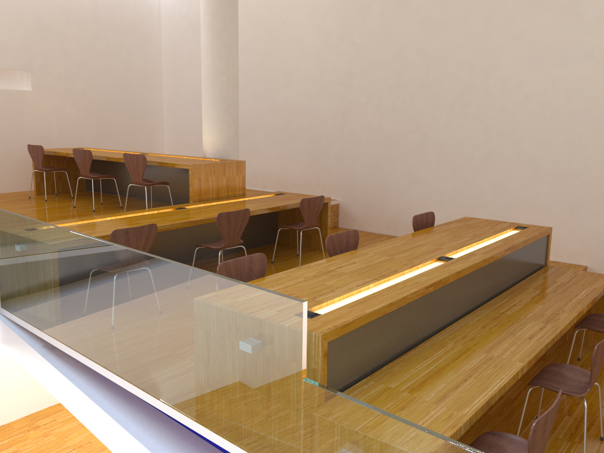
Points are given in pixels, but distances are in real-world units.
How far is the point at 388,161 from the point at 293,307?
17.3 feet

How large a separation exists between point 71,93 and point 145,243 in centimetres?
535

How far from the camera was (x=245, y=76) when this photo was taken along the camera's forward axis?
28.4 ft

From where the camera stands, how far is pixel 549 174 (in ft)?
20.1

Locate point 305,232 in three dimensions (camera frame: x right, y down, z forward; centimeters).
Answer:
(4, 6, 665)

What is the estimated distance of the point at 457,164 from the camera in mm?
6764

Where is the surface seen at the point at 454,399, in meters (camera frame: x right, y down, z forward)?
(0.66, 0.74, 2.52)

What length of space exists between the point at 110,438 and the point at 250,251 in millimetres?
3212

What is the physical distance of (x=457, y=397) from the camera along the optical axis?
2.53 metres

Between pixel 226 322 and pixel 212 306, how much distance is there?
108 millimetres

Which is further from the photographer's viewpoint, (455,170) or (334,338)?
(455,170)

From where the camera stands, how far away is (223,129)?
6.74 meters

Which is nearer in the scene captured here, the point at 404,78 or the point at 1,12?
the point at 404,78

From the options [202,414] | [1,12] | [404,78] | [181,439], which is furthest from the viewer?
[1,12]

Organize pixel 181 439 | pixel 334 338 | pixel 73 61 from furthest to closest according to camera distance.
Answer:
pixel 73 61, pixel 181 439, pixel 334 338

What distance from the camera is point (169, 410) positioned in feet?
9.94

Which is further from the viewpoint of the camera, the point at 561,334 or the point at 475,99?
the point at 475,99

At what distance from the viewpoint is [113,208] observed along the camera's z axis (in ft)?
22.7

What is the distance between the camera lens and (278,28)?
26.7 ft

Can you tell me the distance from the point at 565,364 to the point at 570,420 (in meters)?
0.42

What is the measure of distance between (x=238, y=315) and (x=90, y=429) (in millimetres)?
1682

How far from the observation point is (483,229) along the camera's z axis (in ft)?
15.4

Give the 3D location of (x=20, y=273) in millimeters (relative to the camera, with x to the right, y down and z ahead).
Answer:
(-1980, 333, 4171)
